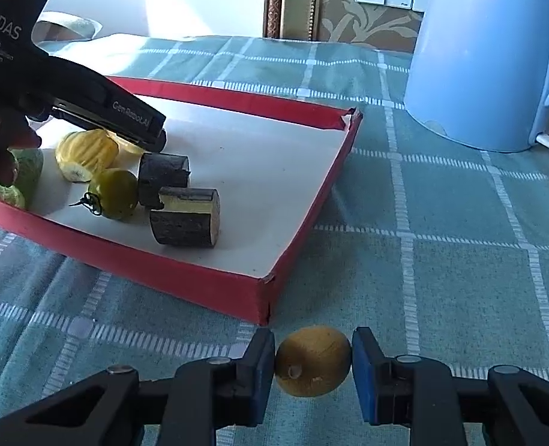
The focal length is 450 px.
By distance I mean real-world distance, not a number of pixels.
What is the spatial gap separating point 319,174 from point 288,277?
0.102 metres

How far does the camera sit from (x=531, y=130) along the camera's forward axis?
38.0 centimetres

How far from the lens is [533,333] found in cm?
22.8

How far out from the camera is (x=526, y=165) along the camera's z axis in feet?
1.226

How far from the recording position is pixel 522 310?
24.2 centimetres

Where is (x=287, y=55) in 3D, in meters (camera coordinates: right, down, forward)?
(0.014, -0.215, 0.550)

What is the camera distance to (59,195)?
12.17 inches

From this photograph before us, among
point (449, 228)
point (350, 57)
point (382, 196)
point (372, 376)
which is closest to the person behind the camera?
point (372, 376)

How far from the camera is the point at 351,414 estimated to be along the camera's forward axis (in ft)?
0.638

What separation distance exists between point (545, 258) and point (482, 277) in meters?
0.057

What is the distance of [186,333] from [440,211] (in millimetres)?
200

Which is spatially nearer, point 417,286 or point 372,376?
point 372,376

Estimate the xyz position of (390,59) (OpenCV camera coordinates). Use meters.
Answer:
(0.148, -0.215, 0.546)

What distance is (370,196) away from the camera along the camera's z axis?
1.062 ft

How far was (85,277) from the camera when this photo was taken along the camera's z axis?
0.254 metres

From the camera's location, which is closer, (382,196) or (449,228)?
(449,228)

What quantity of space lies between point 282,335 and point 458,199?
0.607ft

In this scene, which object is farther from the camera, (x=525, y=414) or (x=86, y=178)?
(x=86, y=178)

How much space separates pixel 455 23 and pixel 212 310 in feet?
1.069

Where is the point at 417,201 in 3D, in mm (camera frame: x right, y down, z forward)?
(106, -16, 322)

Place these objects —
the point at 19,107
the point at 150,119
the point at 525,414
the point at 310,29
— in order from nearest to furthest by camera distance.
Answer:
the point at 525,414, the point at 19,107, the point at 150,119, the point at 310,29

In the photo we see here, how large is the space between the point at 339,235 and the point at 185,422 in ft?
0.751

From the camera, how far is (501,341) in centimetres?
22.5
